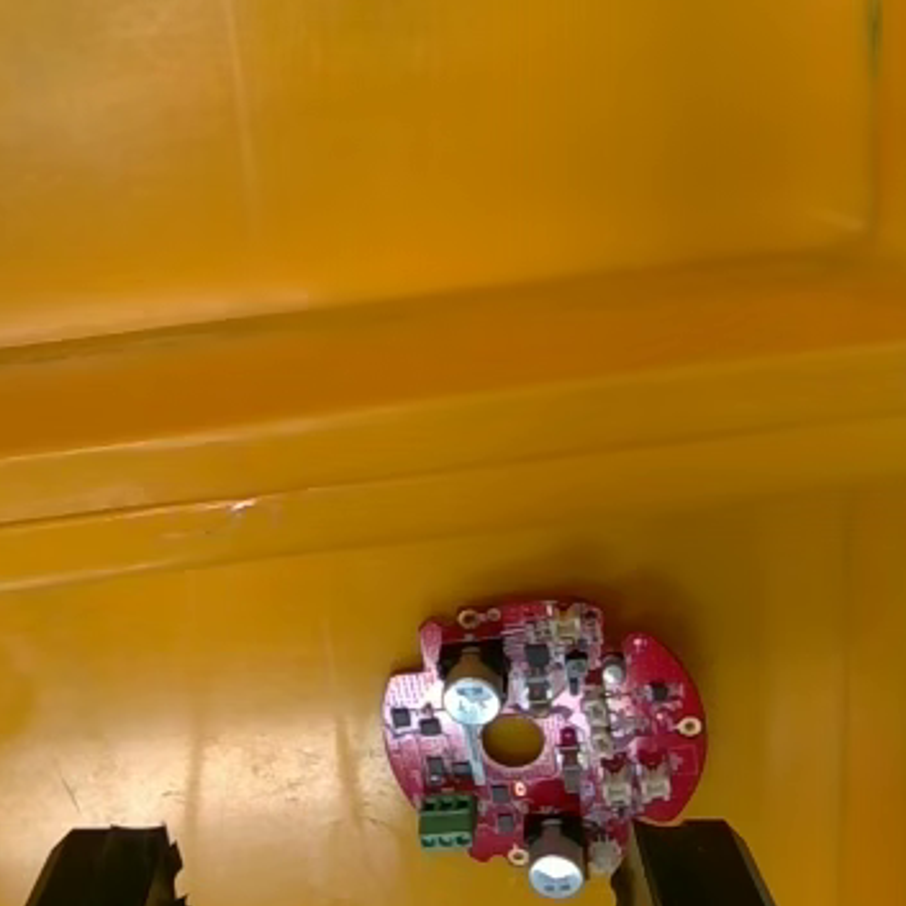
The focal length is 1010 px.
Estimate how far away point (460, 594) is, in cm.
28.1
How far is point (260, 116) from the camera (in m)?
0.24
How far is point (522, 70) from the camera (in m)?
0.24
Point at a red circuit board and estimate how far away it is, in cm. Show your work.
Pixel: (612, 732)
Edge pixels: (386, 746), (702, 706)
Span in pixels = sqrt((702 - 386)**2 + (746 - 706)**2) = 319 px
Real span ~ 9.0 cm
Depth = focal length * real span / span in pixels = 1010 * 9.0 / 319 = 28.5 cm
